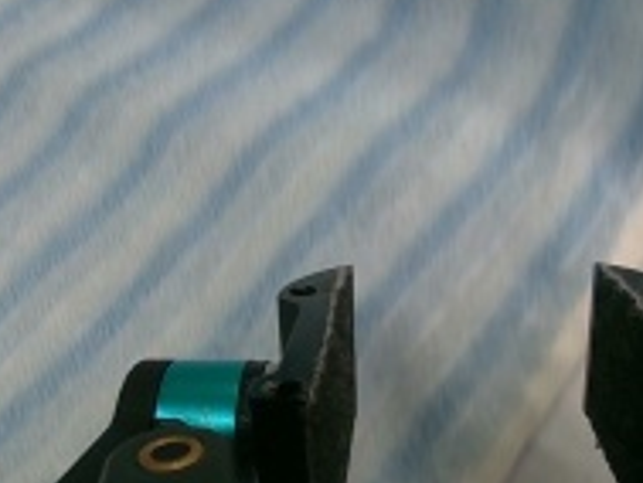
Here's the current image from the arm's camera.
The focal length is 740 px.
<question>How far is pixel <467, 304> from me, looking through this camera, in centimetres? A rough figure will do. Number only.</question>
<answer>12</answer>
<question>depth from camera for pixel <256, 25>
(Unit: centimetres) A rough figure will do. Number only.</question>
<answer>16</answer>
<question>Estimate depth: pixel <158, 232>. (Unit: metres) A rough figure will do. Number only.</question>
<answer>0.14</answer>
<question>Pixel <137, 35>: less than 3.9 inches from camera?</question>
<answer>no</answer>
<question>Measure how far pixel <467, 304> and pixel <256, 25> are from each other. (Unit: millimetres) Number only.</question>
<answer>78</answer>
